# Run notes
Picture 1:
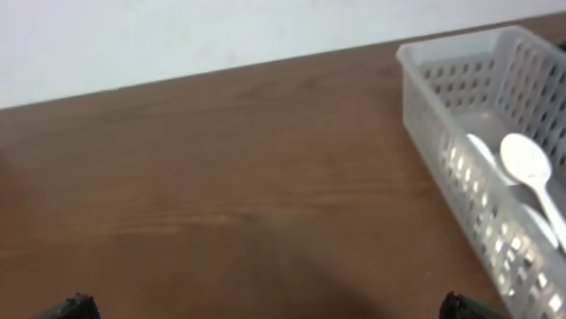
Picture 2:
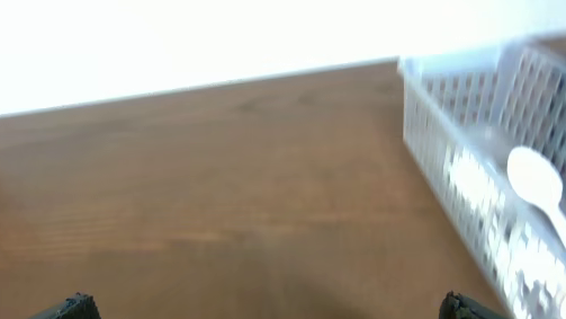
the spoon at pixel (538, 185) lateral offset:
right 23.4cm
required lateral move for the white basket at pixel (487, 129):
right
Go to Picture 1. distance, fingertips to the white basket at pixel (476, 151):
22.4cm
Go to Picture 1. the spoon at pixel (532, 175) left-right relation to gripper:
right
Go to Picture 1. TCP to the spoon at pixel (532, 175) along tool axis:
22.6cm
